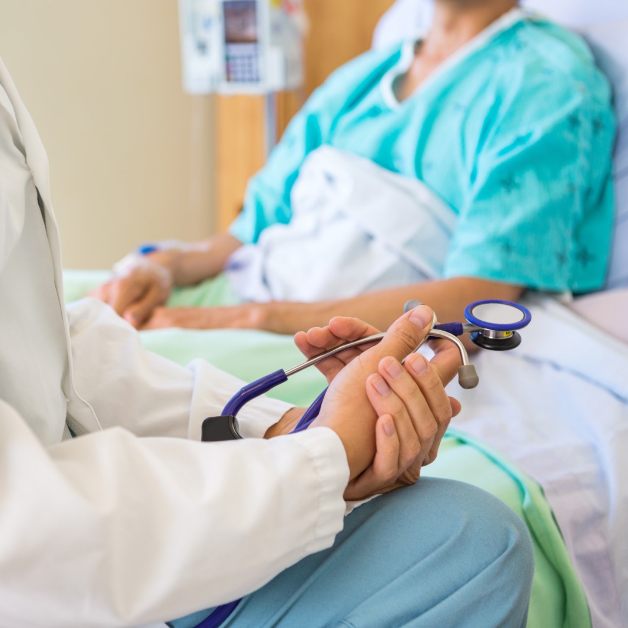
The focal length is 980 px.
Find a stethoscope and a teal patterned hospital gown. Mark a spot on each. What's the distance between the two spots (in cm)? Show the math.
Stethoscope: at (479, 326), depth ~ 76.0 cm
Teal patterned hospital gown: at (476, 150), depth ~ 114.4 cm
Difference in the image plane ~ 21.9 cm
Depth difference = 114.4 - 76.0 = 38.4 cm
Total distance = sqrt(difference in the image plane**2 + depth difference**2) = sqrt(21.9**2 + 38.4**2) = 44.2 cm
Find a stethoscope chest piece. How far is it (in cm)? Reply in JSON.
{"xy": [496, 324], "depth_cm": 74.9}
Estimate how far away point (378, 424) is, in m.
0.683
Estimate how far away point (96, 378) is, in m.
0.783
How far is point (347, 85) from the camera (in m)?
1.374
